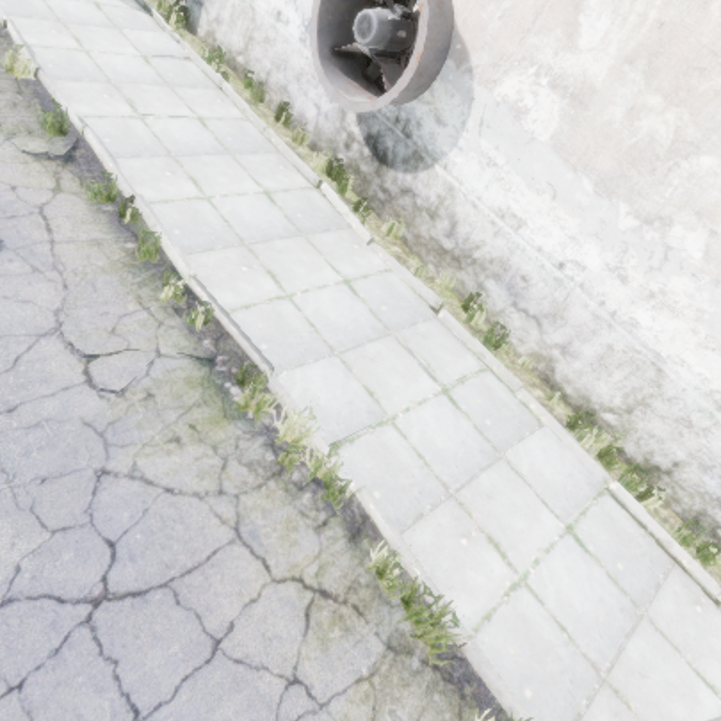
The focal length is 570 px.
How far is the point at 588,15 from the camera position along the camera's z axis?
6176 mm

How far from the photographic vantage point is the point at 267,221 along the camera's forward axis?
786cm

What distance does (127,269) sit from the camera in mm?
6108

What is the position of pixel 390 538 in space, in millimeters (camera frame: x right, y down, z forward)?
(265, 1563, 5250)

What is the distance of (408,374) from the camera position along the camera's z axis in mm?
6943

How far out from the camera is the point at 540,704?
4.95 metres

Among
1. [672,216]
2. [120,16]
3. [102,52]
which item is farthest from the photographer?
[120,16]

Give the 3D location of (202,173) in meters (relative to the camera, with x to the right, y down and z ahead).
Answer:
(-2.29, -2.72, 7.99)

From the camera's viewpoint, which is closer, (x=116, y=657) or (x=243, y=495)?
(x=116, y=657)

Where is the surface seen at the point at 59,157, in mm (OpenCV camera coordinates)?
(-3755, -2546, 6858)

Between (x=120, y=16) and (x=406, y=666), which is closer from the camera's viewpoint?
(x=406, y=666)

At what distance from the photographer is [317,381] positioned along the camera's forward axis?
20.4ft

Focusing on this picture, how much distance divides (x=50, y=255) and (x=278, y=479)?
339cm

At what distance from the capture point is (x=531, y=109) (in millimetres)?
6937

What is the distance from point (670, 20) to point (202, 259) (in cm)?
575

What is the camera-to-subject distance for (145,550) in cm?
443

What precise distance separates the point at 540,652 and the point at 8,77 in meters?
9.53

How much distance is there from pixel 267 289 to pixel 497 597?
4.14m

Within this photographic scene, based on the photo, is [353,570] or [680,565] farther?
[680,565]

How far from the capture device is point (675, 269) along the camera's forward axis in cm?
638

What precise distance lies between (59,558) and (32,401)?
1385 millimetres

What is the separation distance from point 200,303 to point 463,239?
12.9ft

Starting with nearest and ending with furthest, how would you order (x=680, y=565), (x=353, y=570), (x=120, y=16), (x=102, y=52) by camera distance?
(x=353, y=570) → (x=680, y=565) → (x=102, y=52) → (x=120, y=16)
